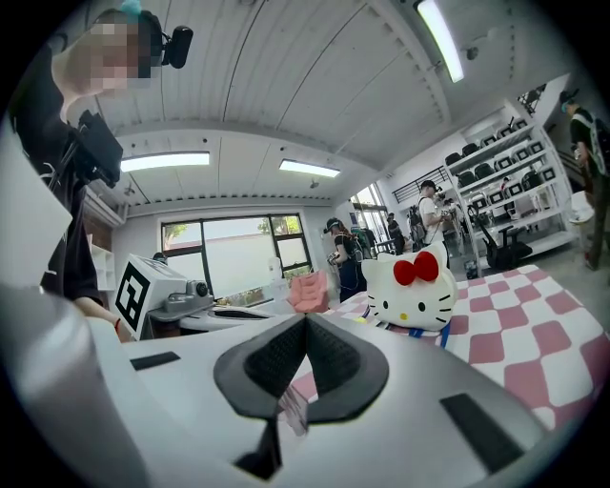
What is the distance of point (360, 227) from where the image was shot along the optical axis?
5352mm

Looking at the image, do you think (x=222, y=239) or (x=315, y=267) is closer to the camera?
(x=222, y=239)

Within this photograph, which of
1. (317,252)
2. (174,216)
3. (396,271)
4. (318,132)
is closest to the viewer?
(396,271)

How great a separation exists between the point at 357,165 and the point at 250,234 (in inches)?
119.61

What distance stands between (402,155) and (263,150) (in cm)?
300.6

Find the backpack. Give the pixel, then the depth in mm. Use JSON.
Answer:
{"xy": [412, 284], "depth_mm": 287}

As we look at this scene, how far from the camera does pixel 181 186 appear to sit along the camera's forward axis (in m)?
2.127

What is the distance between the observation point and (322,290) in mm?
2319

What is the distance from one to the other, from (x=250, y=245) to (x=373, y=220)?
4972 millimetres

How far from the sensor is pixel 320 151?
2.179m

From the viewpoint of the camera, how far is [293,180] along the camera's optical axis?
10.419 ft

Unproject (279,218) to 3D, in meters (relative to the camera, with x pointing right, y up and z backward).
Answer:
(-0.753, 0.696, -4.040)

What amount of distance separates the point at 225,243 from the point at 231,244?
0.138 metres

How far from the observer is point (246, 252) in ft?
11.214

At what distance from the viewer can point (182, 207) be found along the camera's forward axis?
2.501 meters

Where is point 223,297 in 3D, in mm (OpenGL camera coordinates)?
(-1879, -1250, -2901)

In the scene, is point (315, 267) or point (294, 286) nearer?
point (294, 286)

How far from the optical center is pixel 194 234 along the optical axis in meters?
2.834
